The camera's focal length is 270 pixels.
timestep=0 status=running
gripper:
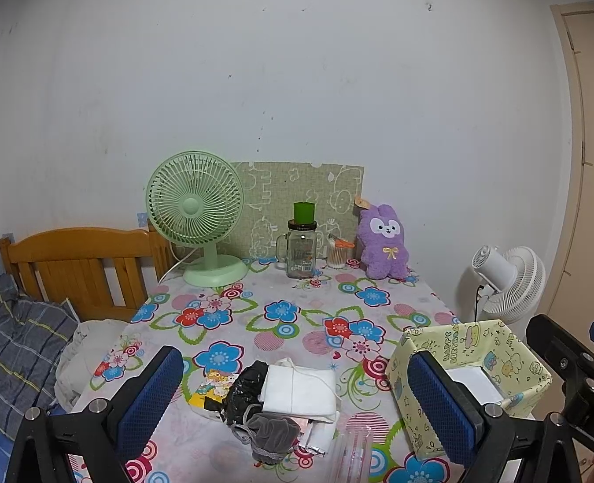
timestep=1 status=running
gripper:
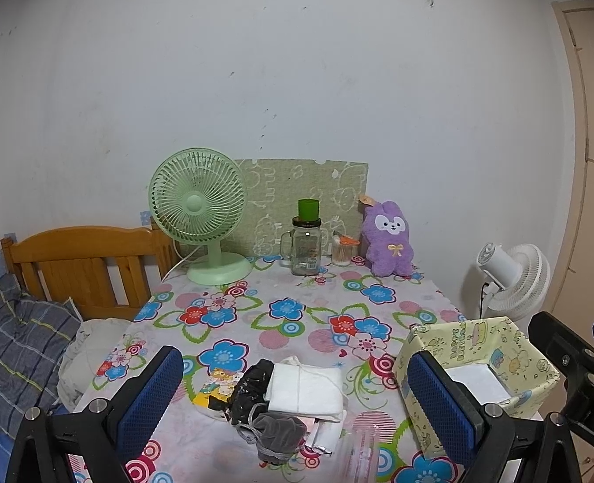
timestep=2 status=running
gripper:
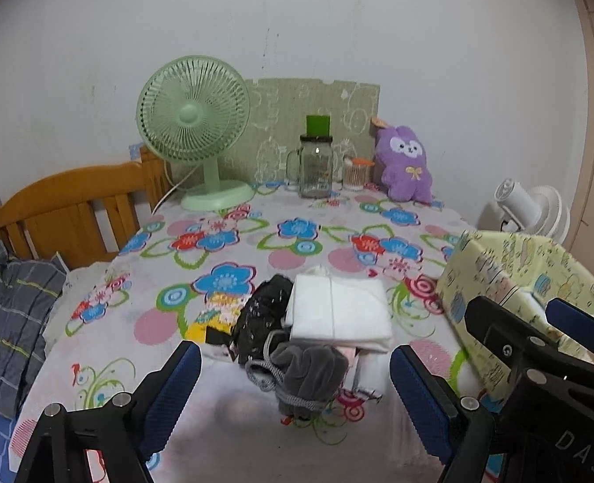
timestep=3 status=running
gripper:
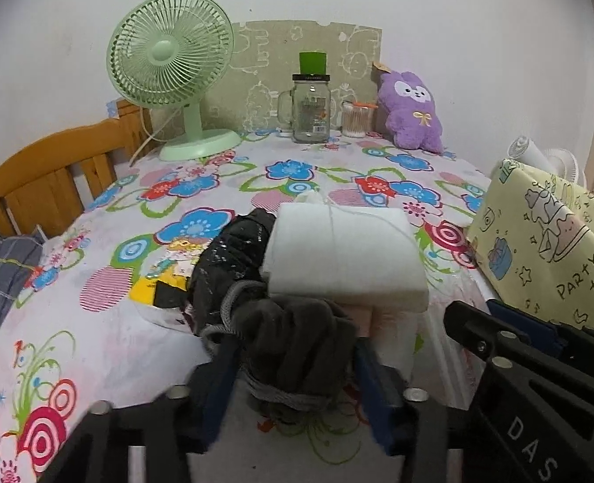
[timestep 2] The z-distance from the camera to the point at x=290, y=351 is 176 millimeters.
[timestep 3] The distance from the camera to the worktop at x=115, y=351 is 140 millimeters.
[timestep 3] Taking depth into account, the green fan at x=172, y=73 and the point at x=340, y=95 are 390 millimeters apart.
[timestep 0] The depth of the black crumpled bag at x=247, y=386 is 298 millimeters.
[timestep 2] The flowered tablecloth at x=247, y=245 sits 415 millimeters from the camera.
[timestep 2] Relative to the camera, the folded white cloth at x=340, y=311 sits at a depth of 214 millimeters.
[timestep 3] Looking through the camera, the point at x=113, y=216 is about 291 millimeters away.
